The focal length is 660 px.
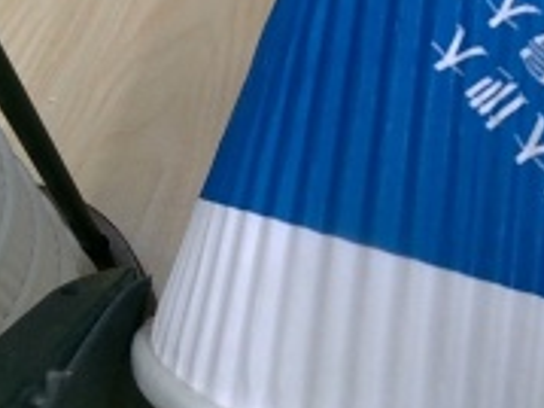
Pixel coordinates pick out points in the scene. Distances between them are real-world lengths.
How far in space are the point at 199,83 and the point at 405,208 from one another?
207 mm

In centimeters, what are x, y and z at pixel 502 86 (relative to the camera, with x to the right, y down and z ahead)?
(2.1, -1.0, 5.8)

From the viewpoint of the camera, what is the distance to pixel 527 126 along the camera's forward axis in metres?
0.06

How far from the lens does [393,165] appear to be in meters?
0.06

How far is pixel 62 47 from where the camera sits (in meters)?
0.27

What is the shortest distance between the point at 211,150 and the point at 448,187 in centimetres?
18.5

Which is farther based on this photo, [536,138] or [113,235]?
[113,235]

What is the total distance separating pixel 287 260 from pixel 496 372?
22mm

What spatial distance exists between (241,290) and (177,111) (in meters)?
0.20

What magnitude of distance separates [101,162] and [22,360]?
176 mm

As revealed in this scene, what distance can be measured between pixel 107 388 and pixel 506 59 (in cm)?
5.6

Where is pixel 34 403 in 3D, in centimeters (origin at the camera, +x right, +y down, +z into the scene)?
(-2.2, 1.9, 6.3)

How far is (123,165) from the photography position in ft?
0.78

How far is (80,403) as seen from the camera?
0.230 ft

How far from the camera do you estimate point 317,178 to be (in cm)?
6.1

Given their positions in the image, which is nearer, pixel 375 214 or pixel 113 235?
pixel 375 214

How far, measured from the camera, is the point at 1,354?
69mm

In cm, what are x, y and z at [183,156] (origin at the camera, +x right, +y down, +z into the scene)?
(-3.0, -1.6, 23.8)

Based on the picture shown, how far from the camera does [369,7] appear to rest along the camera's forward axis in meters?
0.06

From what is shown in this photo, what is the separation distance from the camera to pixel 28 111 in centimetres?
15.3
